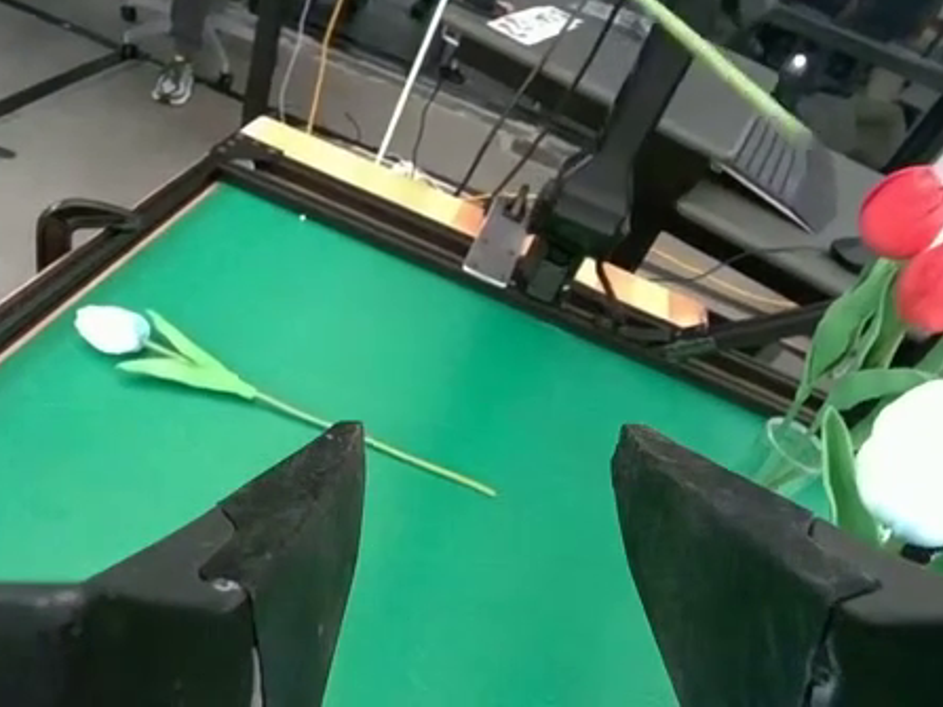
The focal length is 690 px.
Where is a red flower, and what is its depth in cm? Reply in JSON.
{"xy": [910, 203], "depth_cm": 30.9}
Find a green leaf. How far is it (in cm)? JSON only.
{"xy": [212, 378], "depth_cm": 51.3}
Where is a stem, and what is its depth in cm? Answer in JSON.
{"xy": [277, 404], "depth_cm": 52.2}
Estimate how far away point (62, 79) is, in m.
2.459
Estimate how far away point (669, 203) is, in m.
0.926
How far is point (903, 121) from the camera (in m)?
3.227
